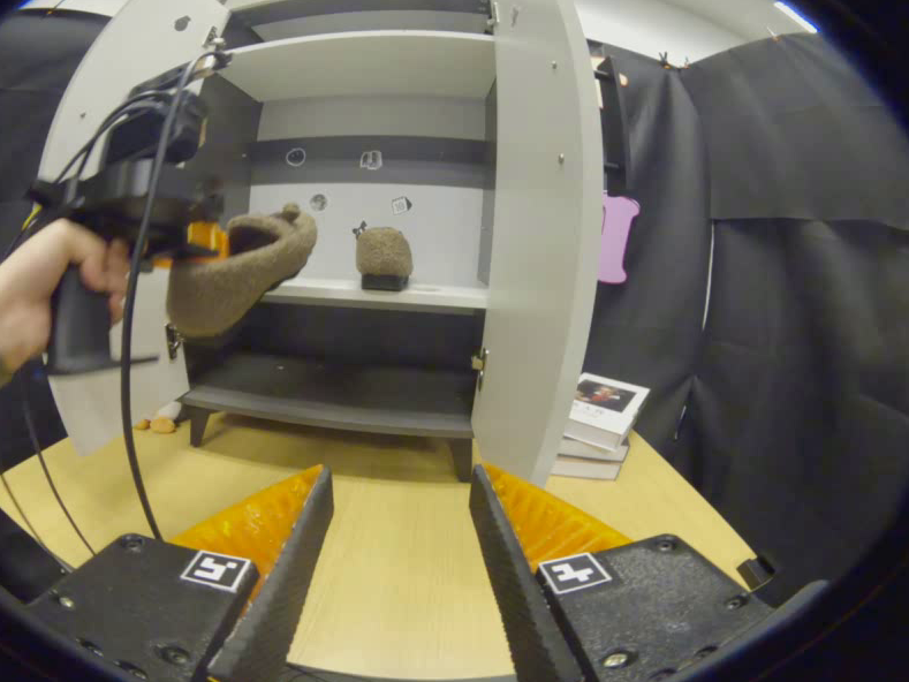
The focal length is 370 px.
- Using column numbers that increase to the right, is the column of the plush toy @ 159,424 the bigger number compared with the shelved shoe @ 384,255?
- No
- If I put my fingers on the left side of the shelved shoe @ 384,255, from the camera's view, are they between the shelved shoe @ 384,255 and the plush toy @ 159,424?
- Yes
